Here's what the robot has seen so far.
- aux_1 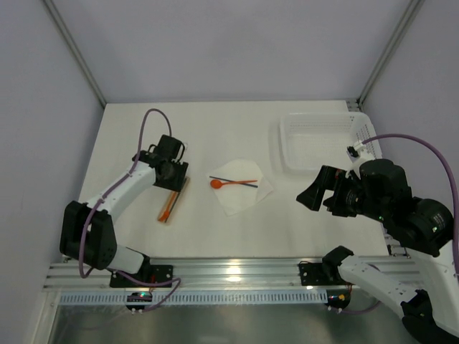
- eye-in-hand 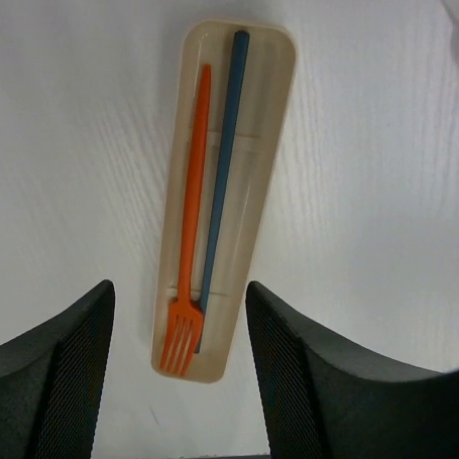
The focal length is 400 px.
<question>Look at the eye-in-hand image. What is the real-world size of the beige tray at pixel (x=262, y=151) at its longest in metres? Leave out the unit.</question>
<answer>0.209</answer>
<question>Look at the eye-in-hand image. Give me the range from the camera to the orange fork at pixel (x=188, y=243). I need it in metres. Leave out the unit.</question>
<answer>0.218</answer>
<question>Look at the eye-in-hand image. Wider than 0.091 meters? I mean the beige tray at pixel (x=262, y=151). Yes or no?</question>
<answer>no</answer>
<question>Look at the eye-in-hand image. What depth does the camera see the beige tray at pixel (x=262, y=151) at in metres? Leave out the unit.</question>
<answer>0.198</answer>
